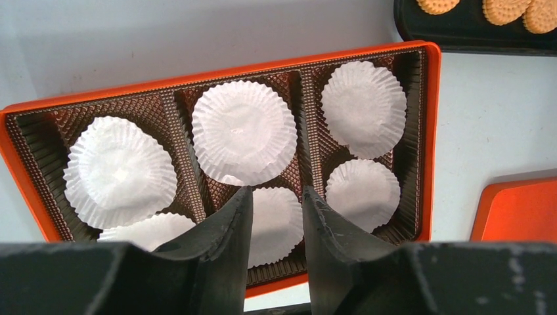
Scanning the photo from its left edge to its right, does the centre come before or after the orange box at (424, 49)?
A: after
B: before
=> B
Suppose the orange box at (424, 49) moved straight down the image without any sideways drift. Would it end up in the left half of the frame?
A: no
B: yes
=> A
